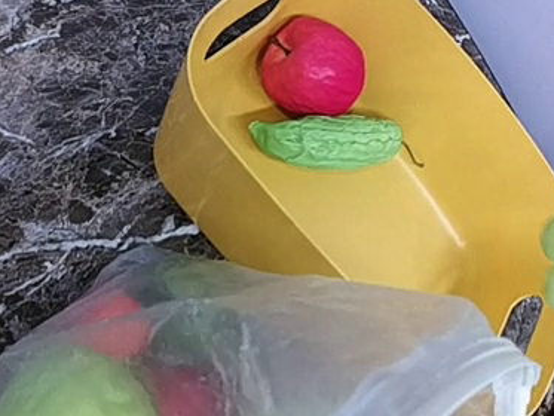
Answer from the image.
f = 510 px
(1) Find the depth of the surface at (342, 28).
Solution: 38.1 centimeters
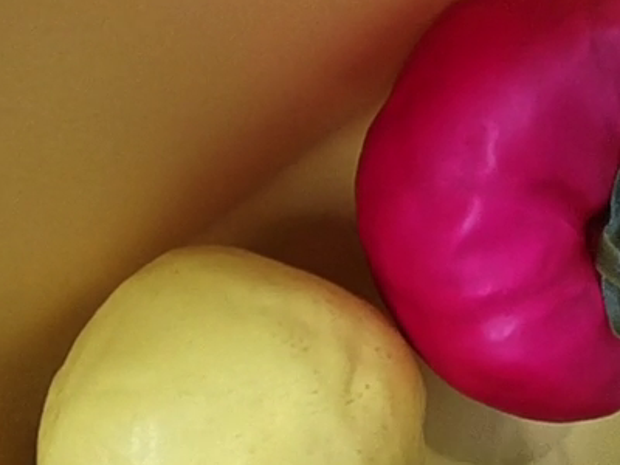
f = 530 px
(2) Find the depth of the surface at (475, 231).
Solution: 7.2 centimeters
